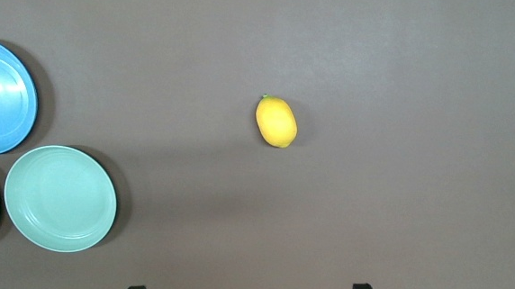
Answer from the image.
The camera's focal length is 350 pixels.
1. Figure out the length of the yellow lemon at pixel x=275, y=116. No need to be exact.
9 centimeters
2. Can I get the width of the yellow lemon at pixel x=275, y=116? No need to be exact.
6 centimeters
